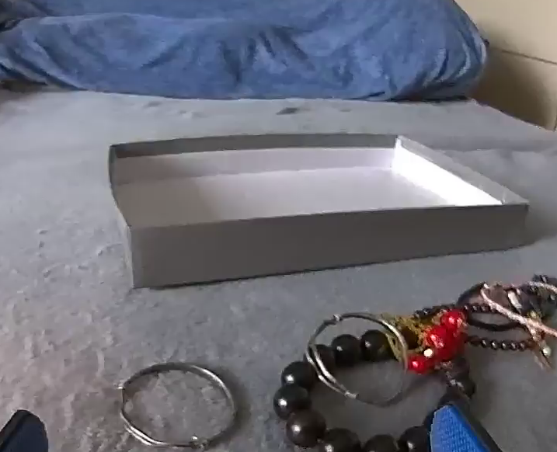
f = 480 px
* **farther from camera (point (37, 49) vs point (153, 283)):** point (37, 49)
* **point (552, 90) z distance from camera:** 59.6 in
* **sensor-to-point (338, 391) distance:** 7.3 in
* **depth of point (283, 11):** 45.8 in
* **camera range to point (351, 140):** 18.7 in
* **point (283, 11) / point (153, 283) distance:** 43.0 in
* **range to point (505, 262):** 12.7 in
